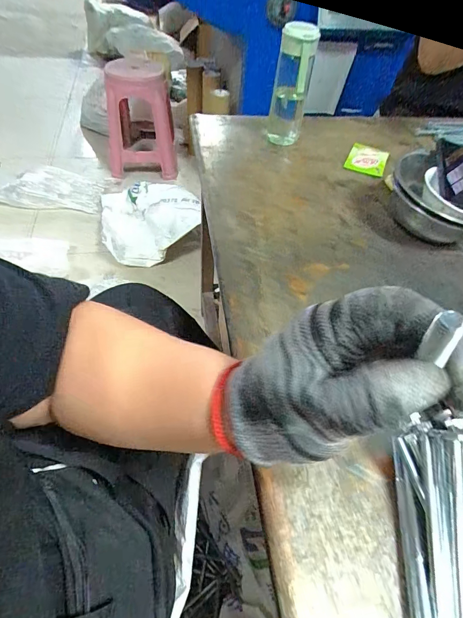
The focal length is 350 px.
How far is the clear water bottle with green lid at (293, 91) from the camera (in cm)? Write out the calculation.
Edges: (303, 22), (278, 145)
Physical size ≈ 24.6 cm
Size in the image = sqrt((303 - 278)^2 + (145 - 22)^2) = 126 px
Depth = focal length * physical size / size in the image = 350 * 24.6 / 126 = 68.3 cm
